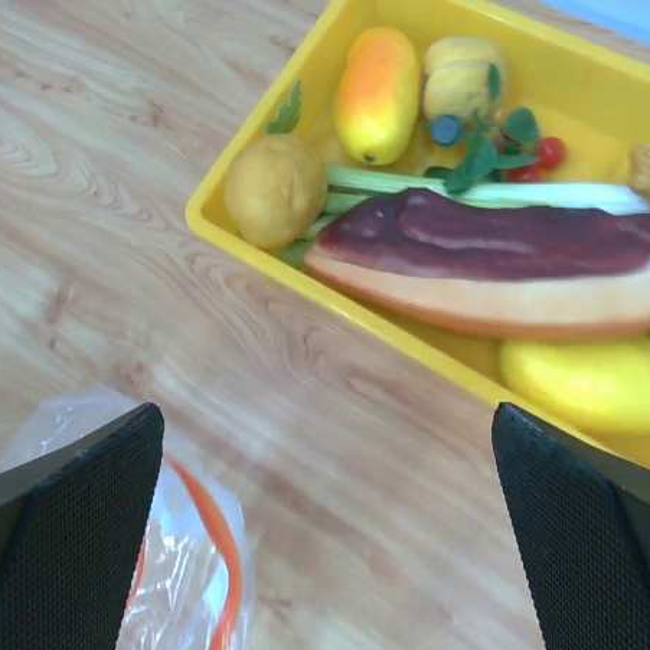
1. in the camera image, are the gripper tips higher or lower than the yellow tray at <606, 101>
lower
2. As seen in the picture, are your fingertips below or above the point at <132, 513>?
above
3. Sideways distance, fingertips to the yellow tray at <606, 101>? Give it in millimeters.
right 193 millimeters
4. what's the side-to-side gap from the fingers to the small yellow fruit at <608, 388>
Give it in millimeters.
right 161 millimeters
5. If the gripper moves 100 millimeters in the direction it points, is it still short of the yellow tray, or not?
yep
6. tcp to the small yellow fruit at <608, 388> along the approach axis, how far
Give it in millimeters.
about 108 millimeters
